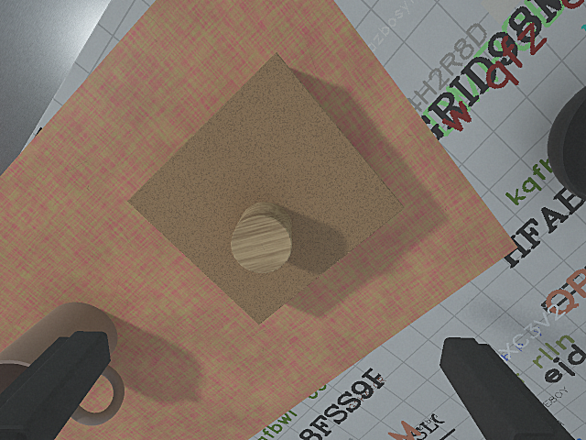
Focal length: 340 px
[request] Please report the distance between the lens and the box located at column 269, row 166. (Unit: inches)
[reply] The depth is 9.8 in.
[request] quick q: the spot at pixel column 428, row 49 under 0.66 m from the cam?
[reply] yep
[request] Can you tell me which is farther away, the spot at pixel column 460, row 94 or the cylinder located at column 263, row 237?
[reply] It's the spot at pixel column 460, row 94.
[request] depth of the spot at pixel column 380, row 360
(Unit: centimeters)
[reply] Estimated at 36.3 cm.
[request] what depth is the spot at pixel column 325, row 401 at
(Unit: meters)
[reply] That's 0.378 m.
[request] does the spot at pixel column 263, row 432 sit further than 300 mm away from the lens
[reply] yep
